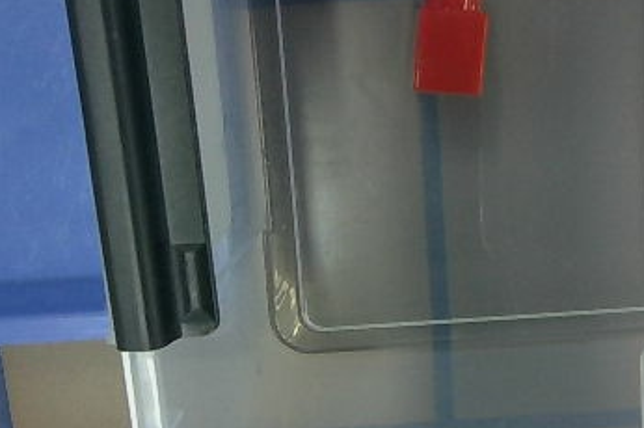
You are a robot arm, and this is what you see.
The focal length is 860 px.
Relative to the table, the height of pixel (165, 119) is one hundred sixty-eight millimetres.
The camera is four hundred twenty-six millimetres above the table.
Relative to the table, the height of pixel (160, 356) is one hundred seventy millimetres.
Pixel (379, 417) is zero millimetres above the table.
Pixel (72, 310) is twenty-two millimetres above the table.
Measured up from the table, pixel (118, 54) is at one hundred seventy-four millimetres.
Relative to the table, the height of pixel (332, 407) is zero millimetres.
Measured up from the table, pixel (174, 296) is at one hundred sixty-nine millimetres.
